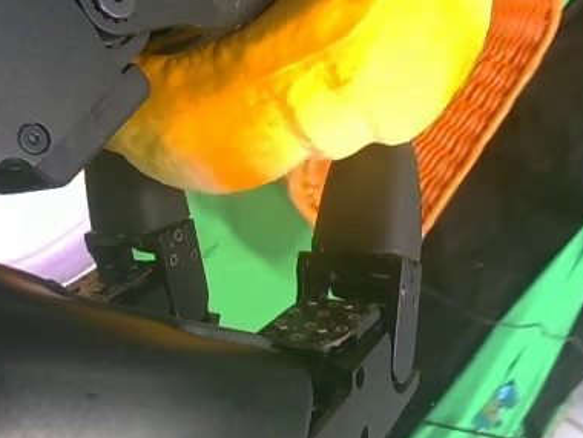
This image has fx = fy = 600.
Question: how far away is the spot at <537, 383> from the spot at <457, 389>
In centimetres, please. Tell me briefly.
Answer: roughly 28.1 cm

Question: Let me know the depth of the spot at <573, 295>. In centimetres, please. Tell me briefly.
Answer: About 94.8 cm.

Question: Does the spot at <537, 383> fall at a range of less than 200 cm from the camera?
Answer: Yep.

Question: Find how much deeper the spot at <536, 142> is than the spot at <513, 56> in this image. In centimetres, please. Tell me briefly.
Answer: That's about 46.7 cm.

